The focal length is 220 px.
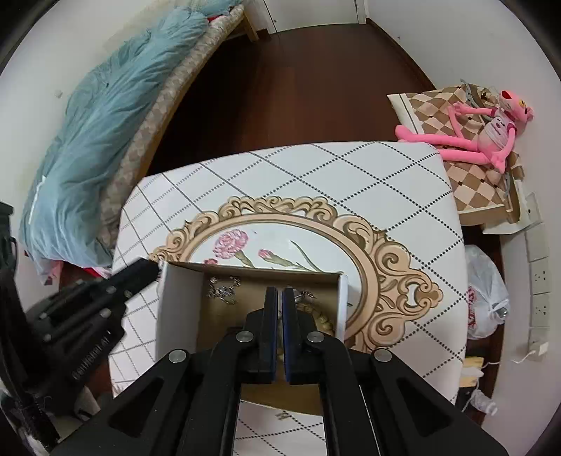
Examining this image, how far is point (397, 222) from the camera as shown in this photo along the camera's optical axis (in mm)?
218

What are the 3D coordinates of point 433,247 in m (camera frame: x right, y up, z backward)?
(0.172, -0.010, -0.197)

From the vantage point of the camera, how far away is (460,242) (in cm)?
18.7

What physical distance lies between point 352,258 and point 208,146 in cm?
98.7

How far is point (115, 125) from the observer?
0.388m

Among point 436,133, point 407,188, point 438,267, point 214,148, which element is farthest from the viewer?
point 214,148

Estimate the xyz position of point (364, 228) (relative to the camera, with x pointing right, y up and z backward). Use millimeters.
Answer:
(95, 11, -227)

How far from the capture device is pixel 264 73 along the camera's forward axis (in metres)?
1.070

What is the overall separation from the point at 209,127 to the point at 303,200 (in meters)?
1.024

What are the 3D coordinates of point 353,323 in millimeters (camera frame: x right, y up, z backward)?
(77, -87, -202)

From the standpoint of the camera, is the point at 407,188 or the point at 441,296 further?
the point at 407,188

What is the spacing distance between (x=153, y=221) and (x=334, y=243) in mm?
293

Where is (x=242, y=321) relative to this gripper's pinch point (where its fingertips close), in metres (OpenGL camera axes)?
(-0.043, -0.059, -0.105)

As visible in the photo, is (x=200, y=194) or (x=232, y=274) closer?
(x=232, y=274)

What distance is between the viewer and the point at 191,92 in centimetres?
124.2

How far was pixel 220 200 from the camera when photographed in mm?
294

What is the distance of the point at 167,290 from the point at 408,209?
0.920 ft

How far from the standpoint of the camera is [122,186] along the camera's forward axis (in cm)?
44.8

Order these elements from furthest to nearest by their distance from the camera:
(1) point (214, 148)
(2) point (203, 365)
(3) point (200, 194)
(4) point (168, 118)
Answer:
(1) point (214, 148), (4) point (168, 118), (3) point (200, 194), (2) point (203, 365)

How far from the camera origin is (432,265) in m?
0.193

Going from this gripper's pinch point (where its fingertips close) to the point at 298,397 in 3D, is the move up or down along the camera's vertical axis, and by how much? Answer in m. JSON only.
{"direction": "down", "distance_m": 0.105}

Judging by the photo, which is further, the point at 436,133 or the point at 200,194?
the point at 436,133

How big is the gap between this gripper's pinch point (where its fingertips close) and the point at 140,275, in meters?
0.106

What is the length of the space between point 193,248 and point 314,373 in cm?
25.6

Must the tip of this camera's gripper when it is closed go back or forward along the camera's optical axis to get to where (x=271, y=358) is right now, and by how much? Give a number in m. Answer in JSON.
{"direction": "back", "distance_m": 0.056}

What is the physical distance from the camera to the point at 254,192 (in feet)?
0.921

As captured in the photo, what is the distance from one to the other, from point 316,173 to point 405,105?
1.732 ft
